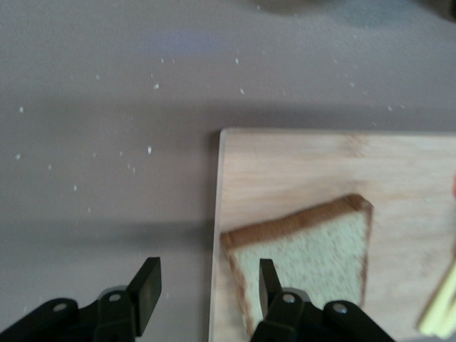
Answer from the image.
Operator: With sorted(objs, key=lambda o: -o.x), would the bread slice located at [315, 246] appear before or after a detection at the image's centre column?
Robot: Before
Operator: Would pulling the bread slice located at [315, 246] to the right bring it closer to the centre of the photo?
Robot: No
